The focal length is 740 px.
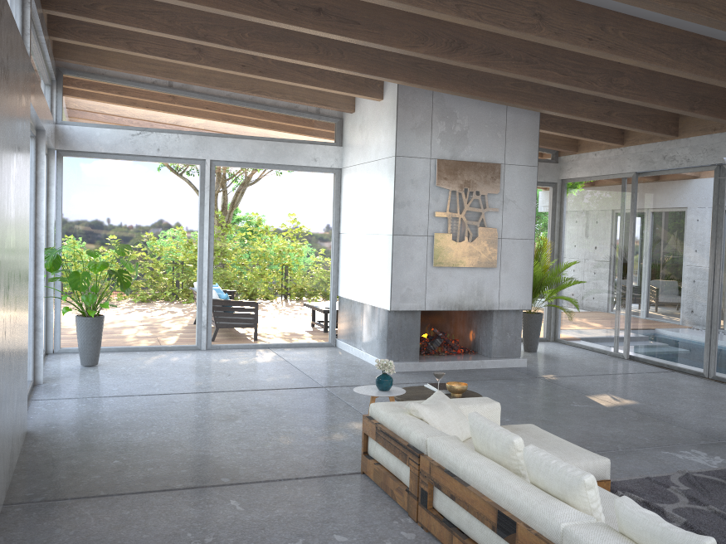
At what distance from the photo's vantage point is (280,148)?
34.9 ft

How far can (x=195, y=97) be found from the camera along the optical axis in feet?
33.6

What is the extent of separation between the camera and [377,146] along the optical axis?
9.59 m

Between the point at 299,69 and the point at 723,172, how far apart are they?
5473 mm

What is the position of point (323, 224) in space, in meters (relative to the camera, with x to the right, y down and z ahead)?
(-0.59, -0.71, 11.00)

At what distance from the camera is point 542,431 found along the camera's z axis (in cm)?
536

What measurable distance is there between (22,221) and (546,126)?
7194 millimetres

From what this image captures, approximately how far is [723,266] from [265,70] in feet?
20.3

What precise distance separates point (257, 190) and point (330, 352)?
8.39 ft

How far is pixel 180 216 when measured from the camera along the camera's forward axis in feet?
33.8

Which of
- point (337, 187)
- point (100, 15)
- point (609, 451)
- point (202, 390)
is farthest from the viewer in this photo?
point (337, 187)

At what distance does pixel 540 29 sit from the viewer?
6237mm

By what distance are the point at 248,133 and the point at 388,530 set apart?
7408 mm

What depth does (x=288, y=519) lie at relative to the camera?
172 inches

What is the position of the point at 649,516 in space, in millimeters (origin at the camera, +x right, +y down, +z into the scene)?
(1119, 955, 2859)

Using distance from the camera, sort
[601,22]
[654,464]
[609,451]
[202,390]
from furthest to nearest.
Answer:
[202,390] > [601,22] > [609,451] > [654,464]

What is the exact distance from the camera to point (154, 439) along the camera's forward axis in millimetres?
5936

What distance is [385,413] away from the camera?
4962 mm

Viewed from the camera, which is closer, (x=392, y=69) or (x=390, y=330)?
(x=392, y=69)

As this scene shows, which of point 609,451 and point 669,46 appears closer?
point 609,451

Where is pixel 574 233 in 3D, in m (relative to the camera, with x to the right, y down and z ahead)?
(3.46, -0.63, 11.96)

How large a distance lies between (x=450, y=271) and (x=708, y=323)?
11.1 feet

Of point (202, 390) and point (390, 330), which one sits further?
point (390, 330)
